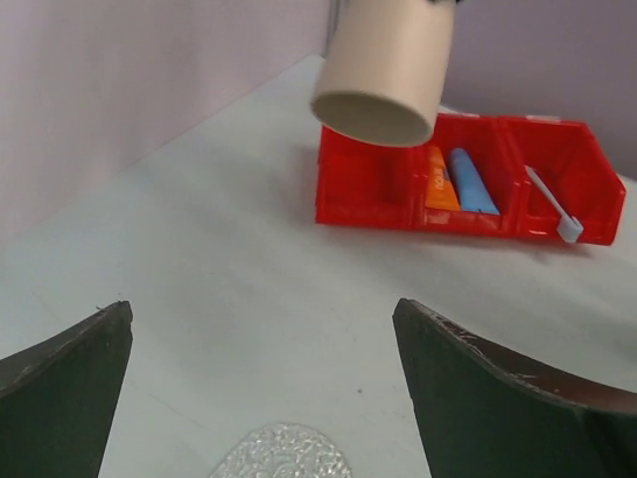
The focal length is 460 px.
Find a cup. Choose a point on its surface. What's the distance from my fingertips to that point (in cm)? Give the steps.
Where the fingertips would meet: at (264, 306), depth ≈ 14.9 cm
Cup: at (378, 88), depth ≈ 25.6 cm
Forward = object depth - fingertip depth = 25.6 - 14.9 = 10.7 cm
Right of the fingertips ≈ 6.3 cm
Down from the fingertips ≈ -11.0 cm
Distance = √(forward² + right² + down²) = √(10.7² + 6.3² + (-11.0)²) = 16.6 cm
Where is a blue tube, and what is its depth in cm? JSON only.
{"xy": [474, 198], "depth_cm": 57.5}
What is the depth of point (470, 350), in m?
0.099
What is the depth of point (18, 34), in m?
0.463
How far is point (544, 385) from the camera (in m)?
0.080
